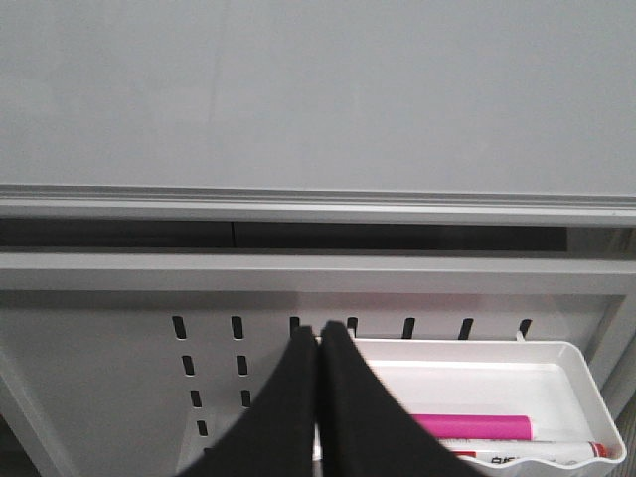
- Does the camera see pixel (184, 419) at a greater distance than pixel (340, 334)?
- yes
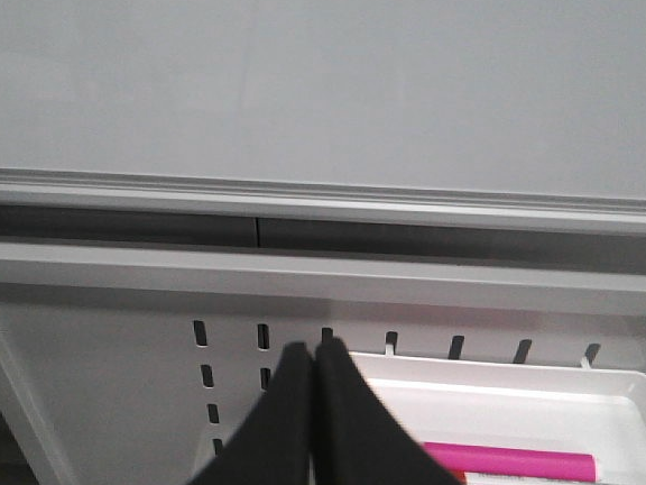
- Does the camera see pixel (579, 261) at a greater distance than pixel (315, 415)?
- yes
